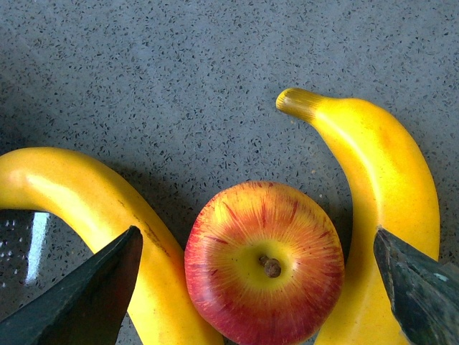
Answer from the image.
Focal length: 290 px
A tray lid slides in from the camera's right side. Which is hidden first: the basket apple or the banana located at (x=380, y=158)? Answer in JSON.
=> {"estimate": "the banana"}
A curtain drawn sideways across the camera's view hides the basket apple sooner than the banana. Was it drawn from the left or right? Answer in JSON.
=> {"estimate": "left"}
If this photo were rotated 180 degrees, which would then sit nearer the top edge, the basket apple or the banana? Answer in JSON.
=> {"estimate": "the basket apple"}
